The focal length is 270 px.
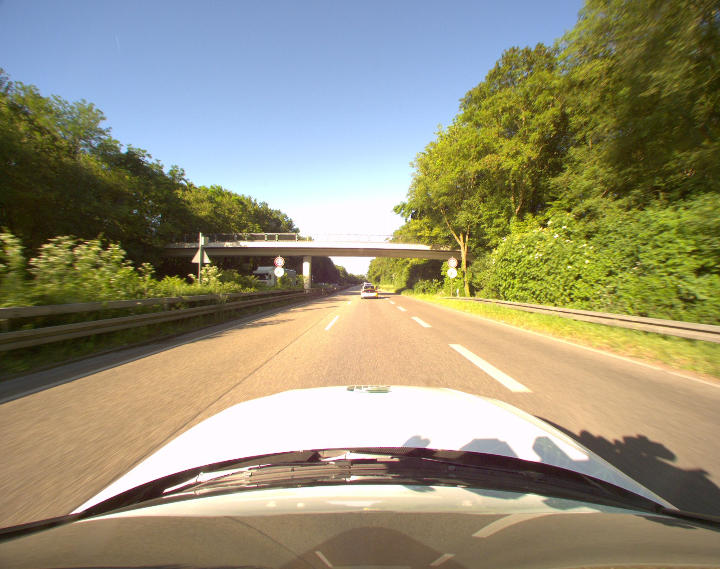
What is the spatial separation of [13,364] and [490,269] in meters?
20.4

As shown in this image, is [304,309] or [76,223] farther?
[76,223]

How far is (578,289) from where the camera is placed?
36.9 ft

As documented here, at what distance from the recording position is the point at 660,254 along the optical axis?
8.15 meters

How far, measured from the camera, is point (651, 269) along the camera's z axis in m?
8.48

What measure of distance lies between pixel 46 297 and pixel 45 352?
44.0 inches

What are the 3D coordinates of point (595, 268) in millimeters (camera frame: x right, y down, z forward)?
(9310, -564, 10866)

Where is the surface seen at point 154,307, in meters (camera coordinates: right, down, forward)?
(-6.67, 0.77, 8.51)

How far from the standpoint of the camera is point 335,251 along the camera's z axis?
32834 millimetres

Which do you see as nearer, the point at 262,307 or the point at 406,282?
the point at 262,307

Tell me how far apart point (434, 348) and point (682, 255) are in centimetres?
777

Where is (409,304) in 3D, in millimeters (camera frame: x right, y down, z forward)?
(3477, 1635, 21051)

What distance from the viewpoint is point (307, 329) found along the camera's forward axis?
9482mm

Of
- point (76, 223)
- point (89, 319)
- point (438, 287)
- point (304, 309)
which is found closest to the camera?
point (89, 319)

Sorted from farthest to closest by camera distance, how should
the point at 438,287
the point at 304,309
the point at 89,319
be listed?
the point at 438,287 > the point at 304,309 > the point at 89,319

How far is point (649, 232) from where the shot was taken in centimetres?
870

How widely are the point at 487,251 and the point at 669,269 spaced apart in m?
12.1

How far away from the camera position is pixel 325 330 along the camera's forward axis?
30.3 ft

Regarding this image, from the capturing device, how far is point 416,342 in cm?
718

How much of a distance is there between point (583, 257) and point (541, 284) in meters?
1.94

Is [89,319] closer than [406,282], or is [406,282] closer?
[89,319]

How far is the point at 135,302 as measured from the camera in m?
7.52

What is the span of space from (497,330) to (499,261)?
7.39m
